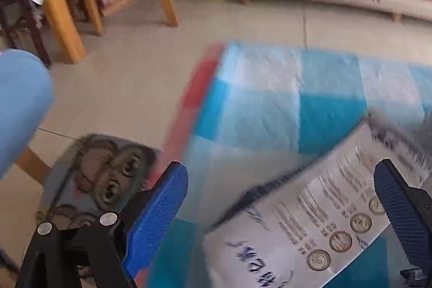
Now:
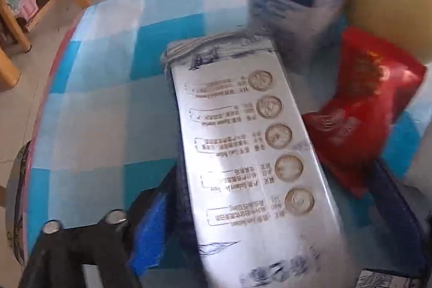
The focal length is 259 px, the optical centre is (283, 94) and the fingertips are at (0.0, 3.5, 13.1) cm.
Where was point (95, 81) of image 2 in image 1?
[253, 137]
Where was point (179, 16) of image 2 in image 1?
[343, 97]
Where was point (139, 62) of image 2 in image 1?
[306, 133]
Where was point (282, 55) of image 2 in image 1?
out of view
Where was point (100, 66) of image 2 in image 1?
[258, 122]
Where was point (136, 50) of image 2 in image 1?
[301, 118]
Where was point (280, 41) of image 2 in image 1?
out of view
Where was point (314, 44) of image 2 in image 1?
out of view
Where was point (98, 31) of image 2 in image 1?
[248, 79]
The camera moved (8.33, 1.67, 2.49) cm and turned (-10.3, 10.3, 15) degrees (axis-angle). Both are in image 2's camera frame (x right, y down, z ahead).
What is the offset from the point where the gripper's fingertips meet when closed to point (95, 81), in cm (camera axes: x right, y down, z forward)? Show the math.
In image 1: (253, 137)
Lens distortion: too large to triangulate
Depth ≈ 14.2 cm
Right of the camera ≈ -12.8 cm
Down from the camera ≈ -0.9 cm
Offset = (right, down, depth) - fingertips = (-12.8, -0.9, 14.2) - (0.0, 3.5, 13.1) = (-12.8, -4.4, 1.1) cm
Between the fingers? no
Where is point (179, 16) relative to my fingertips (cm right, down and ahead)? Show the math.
In image 1: (343, 97)
Lens distortion: too large to triangulate
Depth ≈ 18.0 cm
Right of the camera ≈ -8.0 cm
Down from the camera ≈ -6.0 cm
Offset = (right, down, depth) - fingertips = (-8.0, -6.0, 18.0) - (0.0, 3.5, 13.1) = (-8.0, -9.5, 4.9) cm
Between the fingers? no
